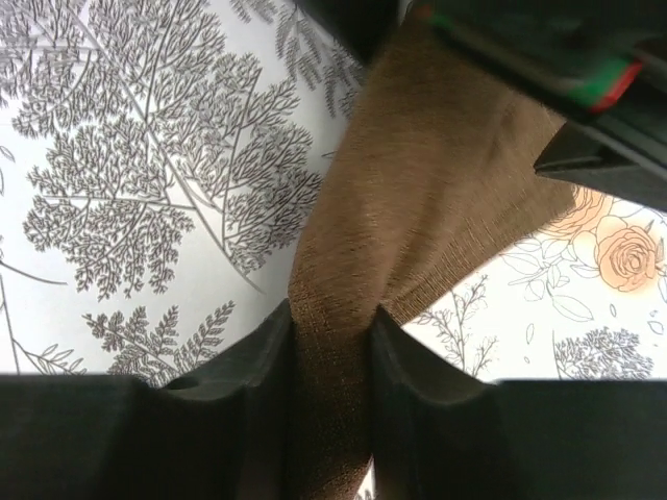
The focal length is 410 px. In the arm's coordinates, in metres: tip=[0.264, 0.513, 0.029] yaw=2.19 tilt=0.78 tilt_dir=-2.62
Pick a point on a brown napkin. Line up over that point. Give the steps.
Brown napkin: pixel (431, 186)
Where the gripper would land: (330, 307)
Offset right in the picture ≈ 0.030 m
Offset up in the picture ≈ 0.042 m
Picture right, in the arm's axes = (cos(yaw), sin(yaw)) = (cos(2.19), sin(2.19)) = (-0.580, 0.814)
Picture up, in the arm's axes = (-sin(yaw), cos(yaw)) = (-0.814, -0.580)
Move = offset right × picture right + offset up × picture up = 0.030 × (-0.580, 0.814) + 0.042 × (-0.814, -0.580) = (-0.052, 0.000) m
Goal = tip + move = (0.264, 0.513) + (-0.052, 0.000) = (0.212, 0.513) m
Distance to move = √((-0.052)² + 0.000²) = 0.052 m
Lined up before the move (within 0.02 m)? 0.052 ≥ 0.02, so no
